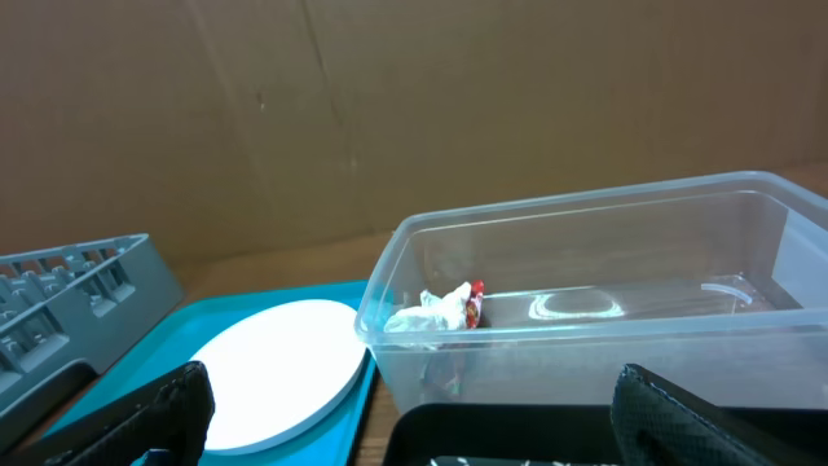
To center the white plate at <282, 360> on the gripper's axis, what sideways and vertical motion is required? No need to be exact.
left by 13 cm and down by 22 cm
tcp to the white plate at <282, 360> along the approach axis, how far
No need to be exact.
25 cm
